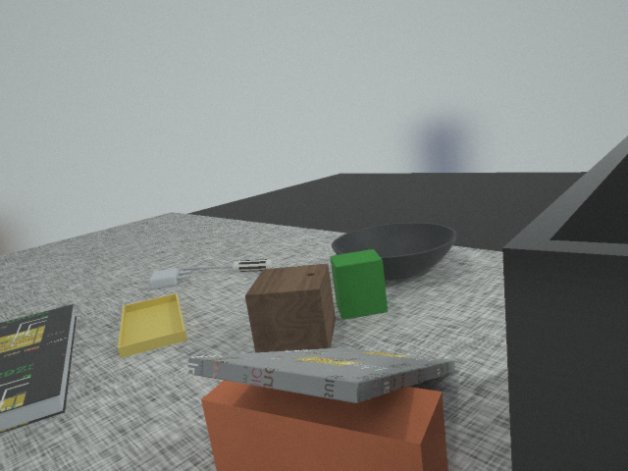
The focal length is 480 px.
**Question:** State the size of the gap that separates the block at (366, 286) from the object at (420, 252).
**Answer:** 15 mm.

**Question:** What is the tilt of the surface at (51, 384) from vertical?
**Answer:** 90°.

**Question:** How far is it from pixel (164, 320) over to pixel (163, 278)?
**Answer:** 115 mm.

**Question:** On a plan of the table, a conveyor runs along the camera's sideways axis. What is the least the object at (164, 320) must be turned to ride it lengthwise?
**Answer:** 71°.

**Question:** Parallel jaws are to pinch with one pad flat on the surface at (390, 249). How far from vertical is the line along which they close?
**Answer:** 39°.

